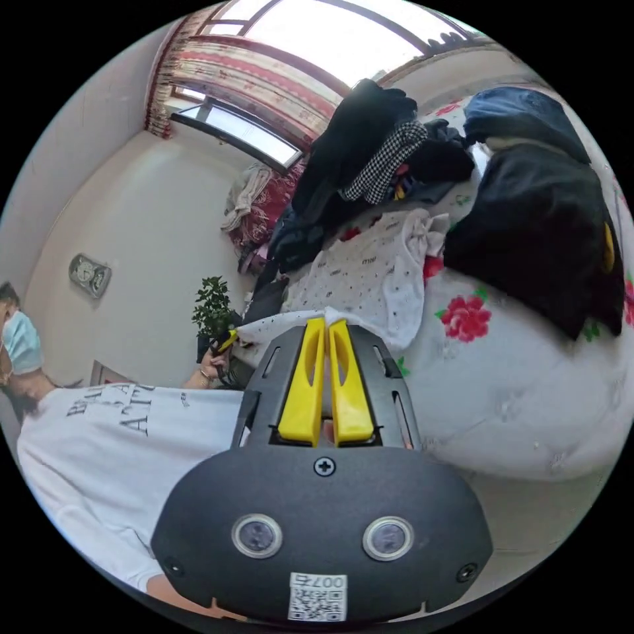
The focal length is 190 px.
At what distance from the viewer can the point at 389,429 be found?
5.9 centimetres

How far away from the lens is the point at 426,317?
30.9cm

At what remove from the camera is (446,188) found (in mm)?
361

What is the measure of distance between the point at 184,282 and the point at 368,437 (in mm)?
1765

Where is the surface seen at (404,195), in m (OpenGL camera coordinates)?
(0.263, 0.398, -0.462)

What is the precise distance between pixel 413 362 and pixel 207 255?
70.03 inches

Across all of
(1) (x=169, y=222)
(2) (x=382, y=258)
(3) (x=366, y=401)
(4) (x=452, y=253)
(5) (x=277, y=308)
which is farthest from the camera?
(1) (x=169, y=222)

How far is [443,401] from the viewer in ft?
0.735

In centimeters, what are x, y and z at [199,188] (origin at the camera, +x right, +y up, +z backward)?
(-121.1, 137.1, -135.0)

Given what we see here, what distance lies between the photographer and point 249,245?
1454 millimetres

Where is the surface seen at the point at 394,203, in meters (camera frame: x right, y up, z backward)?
(0.269, 0.434, -0.554)

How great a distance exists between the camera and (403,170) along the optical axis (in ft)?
1.284

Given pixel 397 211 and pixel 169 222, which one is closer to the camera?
pixel 397 211

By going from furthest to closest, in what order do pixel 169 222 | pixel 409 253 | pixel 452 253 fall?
pixel 169 222
pixel 409 253
pixel 452 253

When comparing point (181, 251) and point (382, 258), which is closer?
point (382, 258)

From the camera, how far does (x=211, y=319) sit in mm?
1120

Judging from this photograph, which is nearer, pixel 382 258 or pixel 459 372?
pixel 459 372

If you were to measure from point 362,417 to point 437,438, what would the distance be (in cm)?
24.0

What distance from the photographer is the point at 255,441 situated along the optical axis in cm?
5.6

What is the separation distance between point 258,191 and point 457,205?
1.512 metres

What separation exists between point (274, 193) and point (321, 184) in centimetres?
101.3

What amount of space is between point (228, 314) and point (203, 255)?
29.79 inches

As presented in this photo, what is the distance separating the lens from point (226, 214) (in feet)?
5.025
